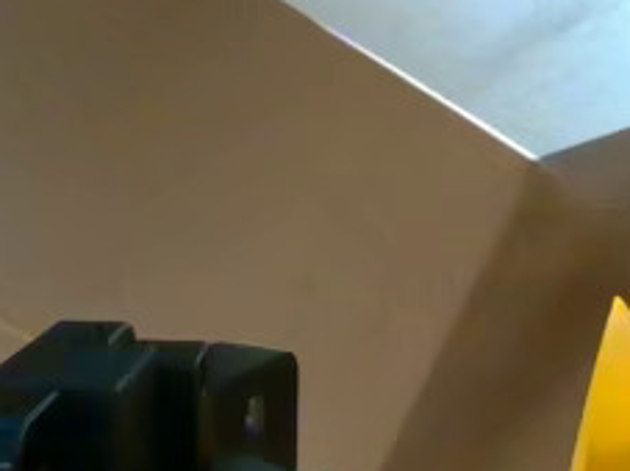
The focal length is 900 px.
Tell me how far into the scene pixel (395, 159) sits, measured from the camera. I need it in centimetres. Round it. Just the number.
94
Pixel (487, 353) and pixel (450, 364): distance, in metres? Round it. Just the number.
0.08
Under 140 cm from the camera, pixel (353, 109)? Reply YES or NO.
YES
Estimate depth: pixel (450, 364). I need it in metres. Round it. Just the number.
0.89
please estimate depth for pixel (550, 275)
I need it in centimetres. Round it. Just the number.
78
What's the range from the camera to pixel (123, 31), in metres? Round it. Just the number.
0.91
